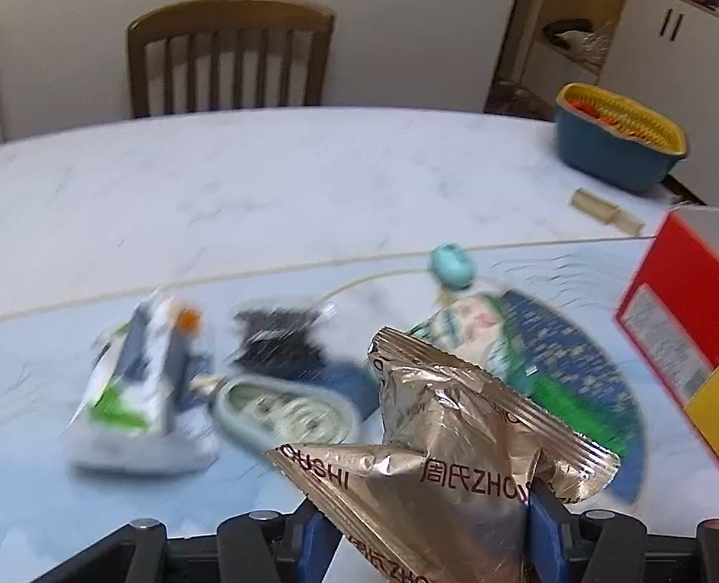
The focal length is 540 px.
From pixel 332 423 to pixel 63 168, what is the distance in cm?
41.8

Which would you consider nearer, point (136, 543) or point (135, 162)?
point (136, 543)

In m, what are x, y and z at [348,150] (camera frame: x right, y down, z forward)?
(-0.014, -0.151, 0.571)

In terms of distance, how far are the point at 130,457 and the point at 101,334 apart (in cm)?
12.4

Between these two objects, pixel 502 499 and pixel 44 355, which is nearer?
pixel 502 499

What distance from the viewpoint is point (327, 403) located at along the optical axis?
298mm

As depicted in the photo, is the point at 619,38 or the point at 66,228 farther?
the point at 619,38

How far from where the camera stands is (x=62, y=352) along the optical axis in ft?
1.064

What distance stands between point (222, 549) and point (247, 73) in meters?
1.255

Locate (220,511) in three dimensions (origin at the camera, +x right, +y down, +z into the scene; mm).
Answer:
(-74, 110, 257)

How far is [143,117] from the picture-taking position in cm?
109.9

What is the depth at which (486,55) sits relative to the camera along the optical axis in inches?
55.30

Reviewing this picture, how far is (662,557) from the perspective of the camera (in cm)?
7.8

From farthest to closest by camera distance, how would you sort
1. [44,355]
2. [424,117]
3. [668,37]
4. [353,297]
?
[668,37], [424,117], [353,297], [44,355]

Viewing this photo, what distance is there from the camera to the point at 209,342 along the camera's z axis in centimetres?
34.5

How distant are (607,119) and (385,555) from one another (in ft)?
2.363

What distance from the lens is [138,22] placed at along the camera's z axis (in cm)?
94.8

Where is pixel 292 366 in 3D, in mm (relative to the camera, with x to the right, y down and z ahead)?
(-40, 44, 320)

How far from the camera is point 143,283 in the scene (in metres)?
0.382

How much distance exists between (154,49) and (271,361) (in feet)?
3.305

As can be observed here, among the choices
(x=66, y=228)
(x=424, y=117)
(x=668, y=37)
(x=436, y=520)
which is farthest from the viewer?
(x=668, y=37)

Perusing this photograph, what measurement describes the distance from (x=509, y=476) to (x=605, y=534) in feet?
0.127

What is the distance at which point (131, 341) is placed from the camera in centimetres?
26.3
